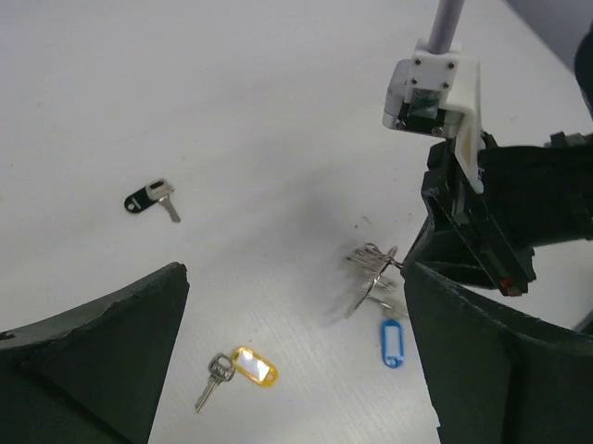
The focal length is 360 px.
Which way should I push the blue key near (392,332) to get it farther from the yellow-tagged key near (254,365): left or right, from the camera's view? Return JSON.
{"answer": "right"}
If a divider were set up midway between the yellow-tagged key near (254,365) and the blue key near (392,332), which compartment would the yellow-tagged key near (254,365) end up in, from the camera's view: right or left? Return JSON.
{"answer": "left"}
